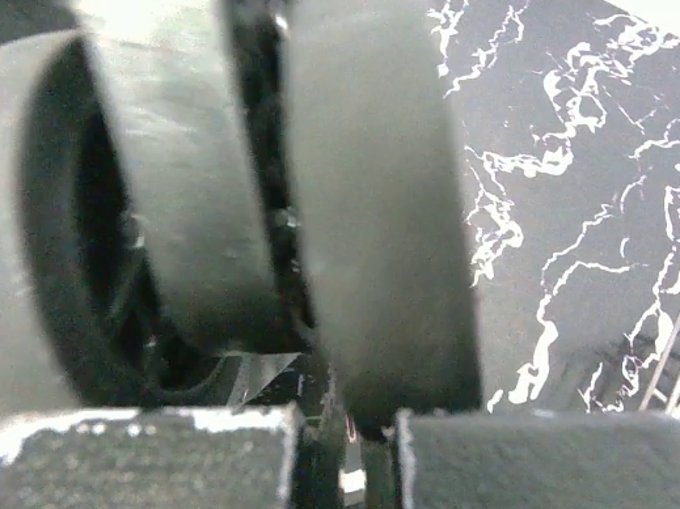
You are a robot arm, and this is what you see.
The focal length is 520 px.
Prompt: I'd like the distance from the camera to the point at (672, 384).
Response: Roughly 26.5 cm

Prompt: I'd like the distance from the camera to the point at (541, 174).
Response: Roughly 33.0 cm

Prompt: I'd like the distance from the camera to the point at (620, 77).
Response: Roughly 38.7 cm

Prompt: I'd like the distance from the camera to the point at (645, 363).
Response: Roughly 27.2 cm

Prompt: I'd like the distance from the camera to the point at (488, 329).
Response: Roughly 27.3 cm

